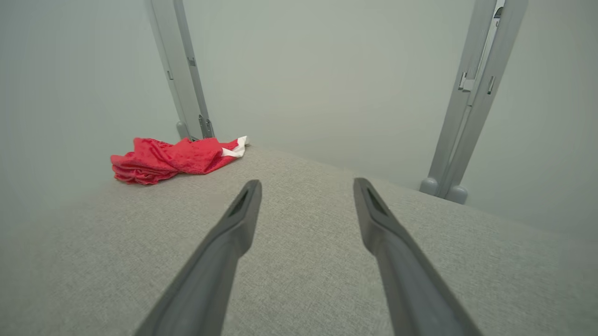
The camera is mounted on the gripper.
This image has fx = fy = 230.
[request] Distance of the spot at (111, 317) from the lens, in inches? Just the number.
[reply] 8.0
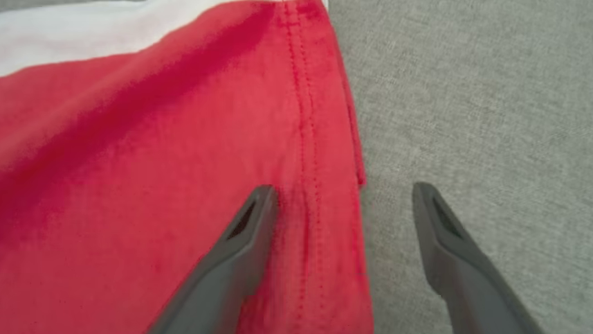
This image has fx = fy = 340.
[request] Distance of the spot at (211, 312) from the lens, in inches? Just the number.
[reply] 2.7
